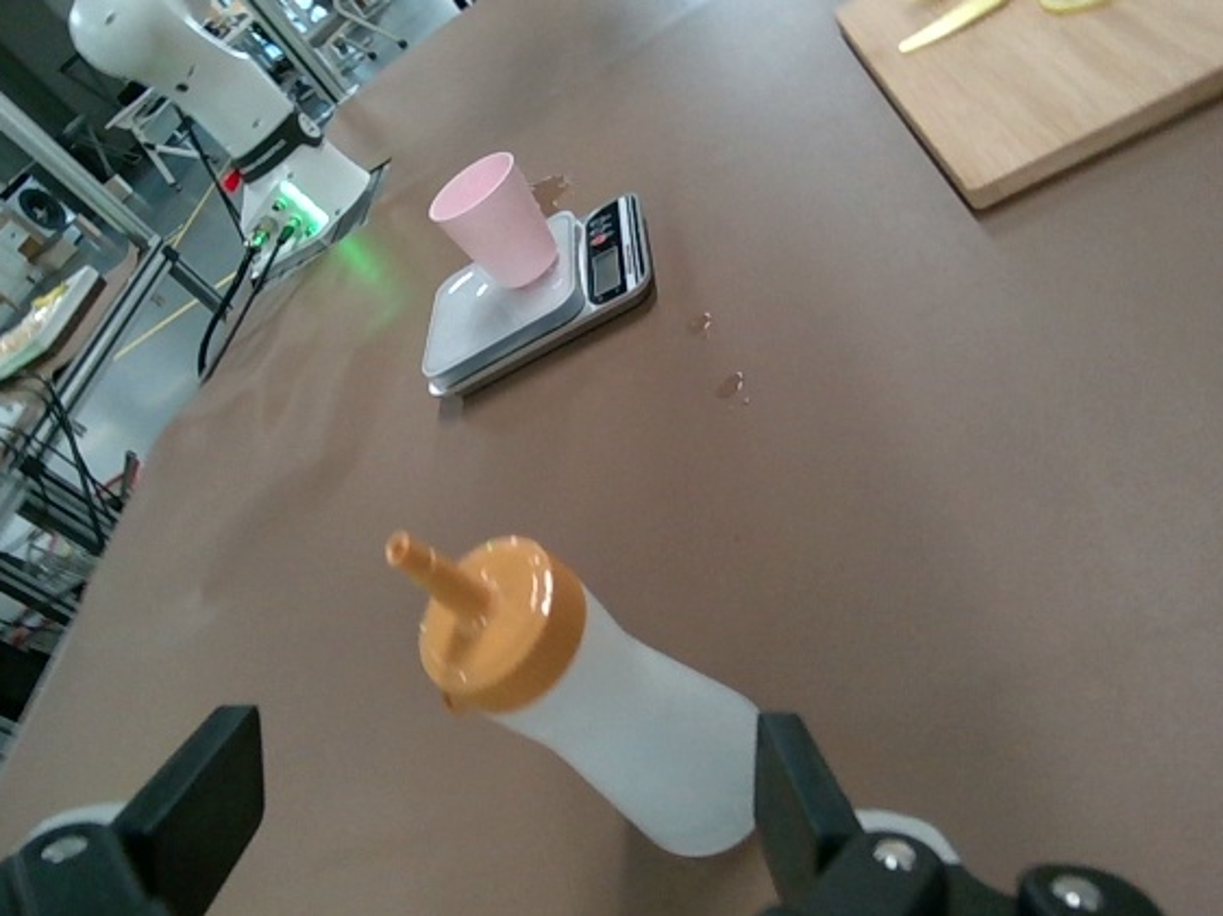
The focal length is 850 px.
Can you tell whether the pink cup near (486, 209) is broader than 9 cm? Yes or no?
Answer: no
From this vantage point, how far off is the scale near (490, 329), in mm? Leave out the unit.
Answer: 652
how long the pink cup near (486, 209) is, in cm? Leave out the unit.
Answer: 10.0
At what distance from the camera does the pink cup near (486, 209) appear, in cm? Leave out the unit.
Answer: 60.4
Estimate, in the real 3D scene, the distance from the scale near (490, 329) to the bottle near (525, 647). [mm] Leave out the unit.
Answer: 439
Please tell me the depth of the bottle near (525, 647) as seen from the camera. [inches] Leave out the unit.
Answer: 9.3
